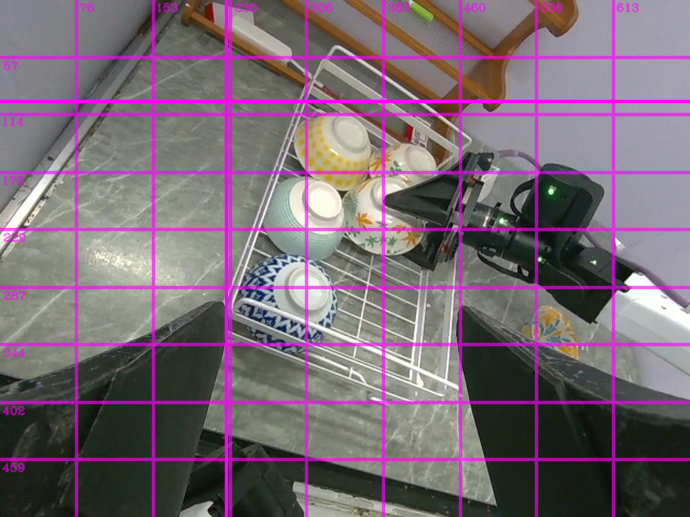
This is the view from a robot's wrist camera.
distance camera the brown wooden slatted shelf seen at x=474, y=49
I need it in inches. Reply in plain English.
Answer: Somewhere near 29.6 inches.
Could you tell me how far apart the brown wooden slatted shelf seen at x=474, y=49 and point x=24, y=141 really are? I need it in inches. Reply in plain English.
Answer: Close to 27.5 inches.
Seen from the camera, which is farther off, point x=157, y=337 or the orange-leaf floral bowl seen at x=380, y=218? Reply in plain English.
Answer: It would be the orange-leaf floral bowl seen at x=380, y=218.
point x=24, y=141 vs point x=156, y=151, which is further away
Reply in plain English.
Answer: Point x=156, y=151 is more distant.
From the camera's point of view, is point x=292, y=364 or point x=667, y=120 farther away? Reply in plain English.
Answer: Farther: point x=667, y=120
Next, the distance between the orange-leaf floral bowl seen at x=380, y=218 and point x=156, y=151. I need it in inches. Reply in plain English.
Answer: They're about 11.6 inches apart.
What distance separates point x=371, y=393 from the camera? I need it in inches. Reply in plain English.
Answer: Estimated at 21.8 inches.
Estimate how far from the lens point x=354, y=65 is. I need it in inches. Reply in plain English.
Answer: Somewhere near 31.2 inches.
